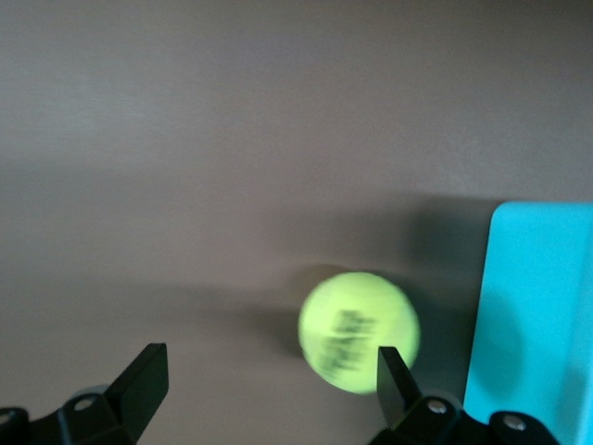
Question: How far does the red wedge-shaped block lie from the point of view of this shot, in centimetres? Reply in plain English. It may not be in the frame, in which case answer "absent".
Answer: absent

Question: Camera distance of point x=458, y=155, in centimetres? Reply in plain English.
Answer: Roughly 23.9 centimeters.

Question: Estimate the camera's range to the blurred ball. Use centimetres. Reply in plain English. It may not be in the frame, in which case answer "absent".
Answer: Its depth is about 20.3 centimeters.

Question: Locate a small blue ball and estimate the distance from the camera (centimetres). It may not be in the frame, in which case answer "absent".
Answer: absent

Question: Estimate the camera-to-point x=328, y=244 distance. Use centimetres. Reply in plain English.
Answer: It's 24.4 centimeters away.

